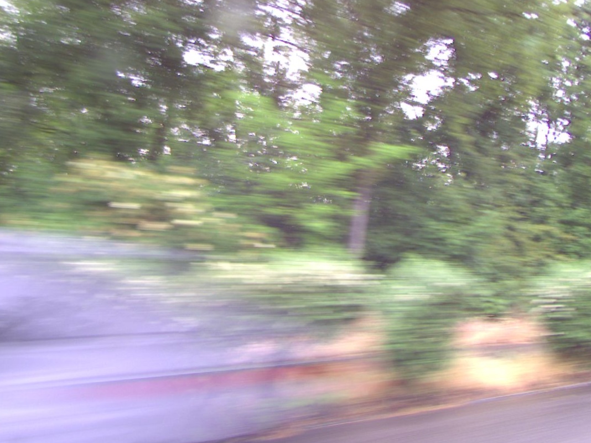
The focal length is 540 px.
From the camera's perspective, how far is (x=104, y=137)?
15186 millimetres

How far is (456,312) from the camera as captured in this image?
6390 mm

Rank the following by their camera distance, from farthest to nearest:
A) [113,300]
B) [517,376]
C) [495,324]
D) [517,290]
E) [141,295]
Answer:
[517,290]
[495,324]
[517,376]
[113,300]
[141,295]

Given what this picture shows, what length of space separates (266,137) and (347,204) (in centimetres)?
335

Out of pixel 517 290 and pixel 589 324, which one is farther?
pixel 517 290

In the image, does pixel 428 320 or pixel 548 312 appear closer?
pixel 428 320

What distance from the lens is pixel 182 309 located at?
1726 mm

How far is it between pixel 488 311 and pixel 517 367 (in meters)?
9.05

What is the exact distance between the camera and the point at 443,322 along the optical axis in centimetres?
615

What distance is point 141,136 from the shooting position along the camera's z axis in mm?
14377

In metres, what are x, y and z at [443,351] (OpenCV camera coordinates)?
(1.67, 1.42, 6.15)

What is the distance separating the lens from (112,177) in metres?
10.3

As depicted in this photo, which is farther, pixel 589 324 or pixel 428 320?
pixel 589 324

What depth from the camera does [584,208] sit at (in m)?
21.9

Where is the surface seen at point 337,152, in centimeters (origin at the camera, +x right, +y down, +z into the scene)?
(112, -177, 1493)

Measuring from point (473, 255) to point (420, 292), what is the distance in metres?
10.3

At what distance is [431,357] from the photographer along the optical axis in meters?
6.08

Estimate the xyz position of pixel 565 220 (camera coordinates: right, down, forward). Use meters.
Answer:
(10.56, 0.01, 21.81)

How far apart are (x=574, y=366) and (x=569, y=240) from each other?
49.2ft

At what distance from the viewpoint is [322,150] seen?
12937 mm

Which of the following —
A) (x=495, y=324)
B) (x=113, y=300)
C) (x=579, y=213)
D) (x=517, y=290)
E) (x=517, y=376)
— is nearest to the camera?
(x=113, y=300)

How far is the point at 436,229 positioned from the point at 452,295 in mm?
9088

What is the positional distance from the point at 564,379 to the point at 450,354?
7.85 ft
